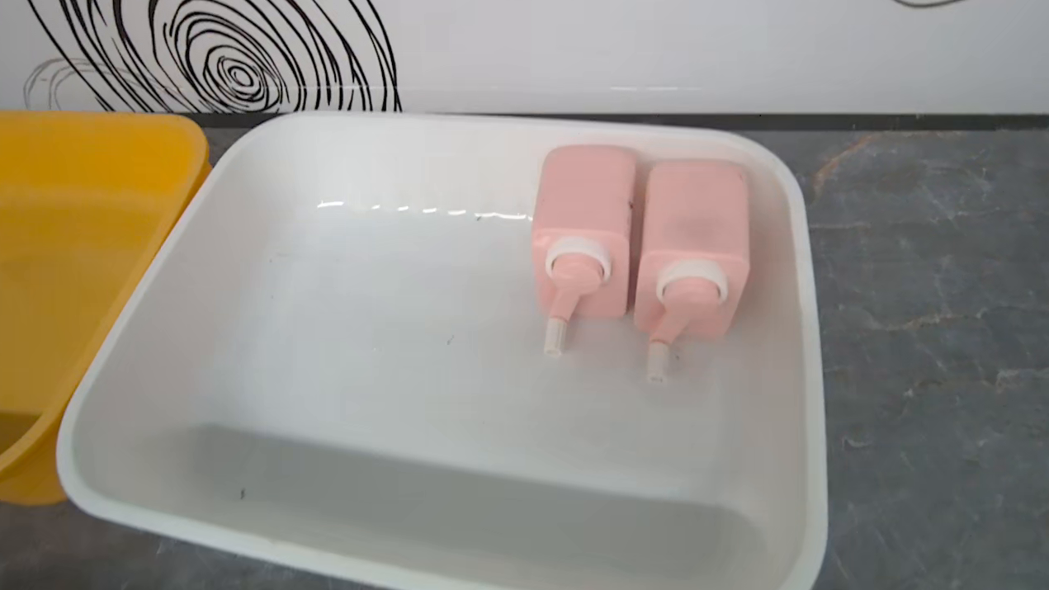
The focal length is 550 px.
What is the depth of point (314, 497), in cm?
31.1
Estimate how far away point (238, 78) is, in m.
0.50
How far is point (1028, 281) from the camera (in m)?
0.33
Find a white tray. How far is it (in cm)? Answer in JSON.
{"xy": [450, 583], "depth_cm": 21.3}
